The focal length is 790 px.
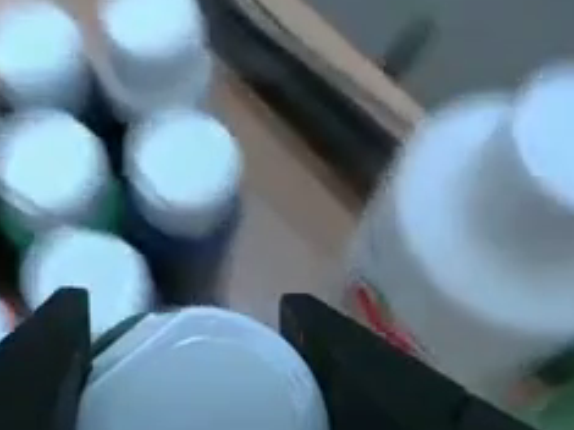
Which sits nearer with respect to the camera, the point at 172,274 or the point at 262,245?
the point at 172,274

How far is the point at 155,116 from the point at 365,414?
15.9 centimetres

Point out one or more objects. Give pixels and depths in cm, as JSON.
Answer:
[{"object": "taller white bottle", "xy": [521, 245], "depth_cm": 16.0}]

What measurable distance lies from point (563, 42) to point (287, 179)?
118.6cm

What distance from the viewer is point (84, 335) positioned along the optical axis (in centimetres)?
8.9

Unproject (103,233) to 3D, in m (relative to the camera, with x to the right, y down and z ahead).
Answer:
(-0.049, 0.005, 0.209)

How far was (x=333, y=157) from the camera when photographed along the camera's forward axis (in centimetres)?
32.3

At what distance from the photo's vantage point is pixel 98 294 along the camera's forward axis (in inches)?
7.21

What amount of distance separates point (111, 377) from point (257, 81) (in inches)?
10.25

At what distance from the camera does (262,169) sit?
0.321 m

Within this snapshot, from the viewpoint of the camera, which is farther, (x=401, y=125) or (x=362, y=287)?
(x=401, y=125)

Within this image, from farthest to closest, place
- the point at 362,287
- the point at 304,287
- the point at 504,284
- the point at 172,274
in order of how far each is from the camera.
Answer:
1. the point at 304,287
2. the point at 172,274
3. the point at 362,287
4. the point at 504,284

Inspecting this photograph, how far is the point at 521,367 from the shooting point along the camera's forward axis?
0.606ft

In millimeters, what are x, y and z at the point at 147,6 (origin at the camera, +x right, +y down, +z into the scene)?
(-39, -58, 218)

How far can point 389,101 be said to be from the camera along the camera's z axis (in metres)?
0.326

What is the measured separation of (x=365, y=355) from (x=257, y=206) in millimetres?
227

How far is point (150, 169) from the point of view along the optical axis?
7.84 inches

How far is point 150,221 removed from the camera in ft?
0.676
